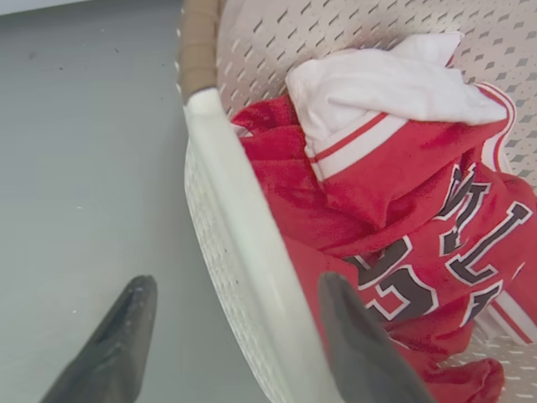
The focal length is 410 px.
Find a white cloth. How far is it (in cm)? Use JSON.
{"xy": [358, 83], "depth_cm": 23.2}
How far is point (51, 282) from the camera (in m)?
0.254
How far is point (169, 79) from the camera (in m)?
0.278
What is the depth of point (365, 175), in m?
0.234
